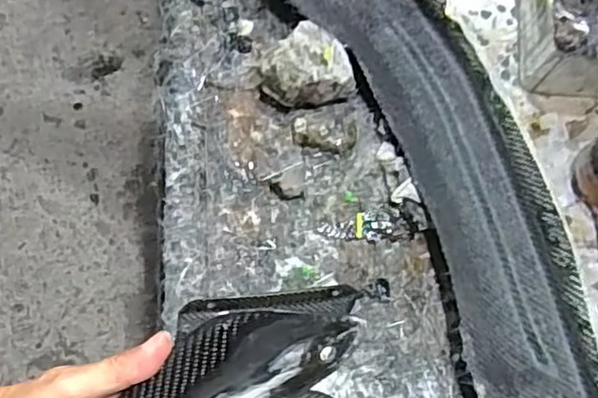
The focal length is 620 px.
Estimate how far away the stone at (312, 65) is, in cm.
65.4
